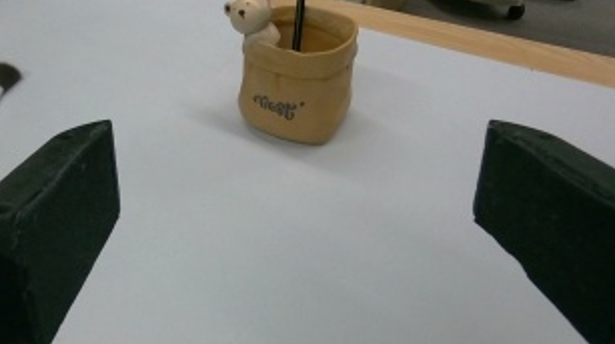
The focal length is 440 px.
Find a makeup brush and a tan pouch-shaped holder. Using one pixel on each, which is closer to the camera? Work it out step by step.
Makeup brush: at (7, 77), depth ≈ 39.3 cm
Tan pouch-shaped holder: at (295, 97), depth ≈ 28.7 cm
Compare the depths: 28.7 < 39.3
Answer: tan pouch-shaped holder
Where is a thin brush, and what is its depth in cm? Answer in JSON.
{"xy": [297, 29], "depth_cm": 31.3}
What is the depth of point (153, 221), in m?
0.268
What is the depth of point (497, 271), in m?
0.229
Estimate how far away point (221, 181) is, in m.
0.292
